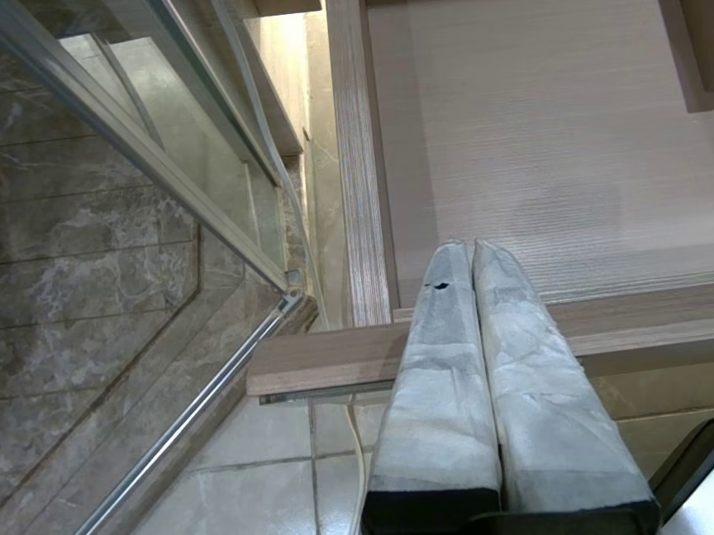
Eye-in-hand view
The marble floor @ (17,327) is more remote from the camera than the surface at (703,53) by 10 inches.
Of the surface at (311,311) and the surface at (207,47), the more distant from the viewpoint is the surface at (311,311).
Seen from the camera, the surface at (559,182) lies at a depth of 14 inches.
